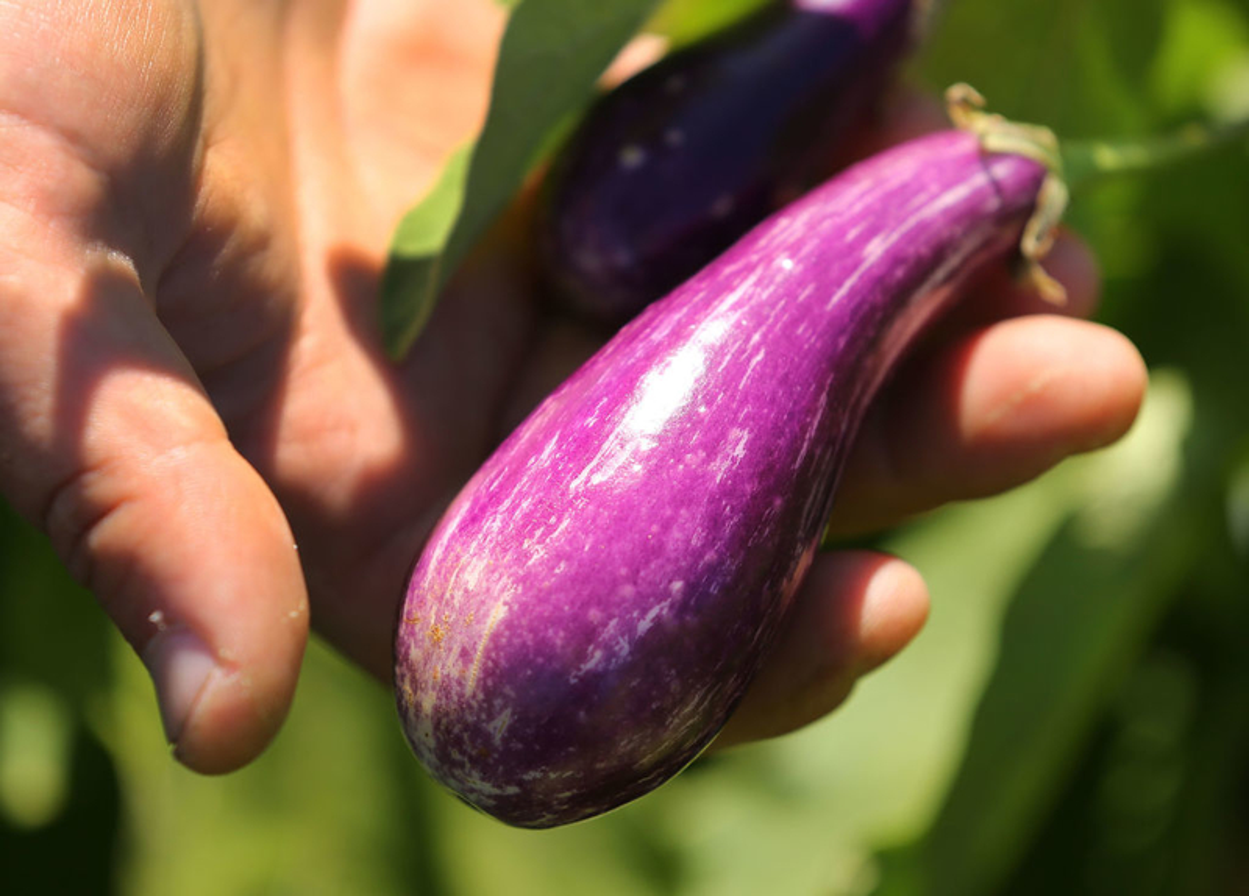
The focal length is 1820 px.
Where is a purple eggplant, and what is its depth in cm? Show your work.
Location: (681, 492)
Opposite edges: (447, 782), (967, 136)
Size in pixels = sqrt((967 - 447)^2 + (782 - 136)^2) = 829 px
Physical size ≈ 9.1 cm
Distance = focal length * physical size / size in pixels = 1820 * 9.1 / 829 = 20.0 cm
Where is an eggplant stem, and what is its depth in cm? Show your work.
Location: (1029, 149)
Opposite edges: (970, 85), (1065, 302)
Size in pixels = sqrt((1065 - 970)^2 + (302 - 85)^2) = 237 px
Physical size ≈ 3.2 cm
Distance = focal length * physical size / size in pixels = 1820 * 3.2 / 237 = 24.6 cm
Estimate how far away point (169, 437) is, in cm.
18.7
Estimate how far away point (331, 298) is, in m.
0.235
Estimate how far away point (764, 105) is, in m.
0.261
